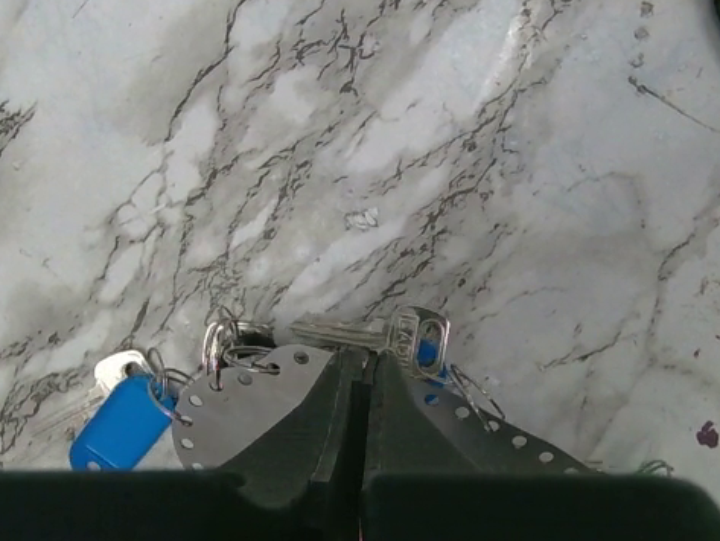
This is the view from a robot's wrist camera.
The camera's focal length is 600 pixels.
The camera is separated from point [341, 34] by 19 cm.
Point [320, 177] appears at a camera distance of 20 cm.
The depth of point [314, 348] is 19 cm.
In this image, the depth of point [460, 273] is roughly 20 cm.
Straight-line distance, point [460, 273] to point [235, 3]: 11 cm.
Point [433, 119] appears at a camera distance of 20 cm.
The distance between the lens and point [452, 40] is 19 cm.
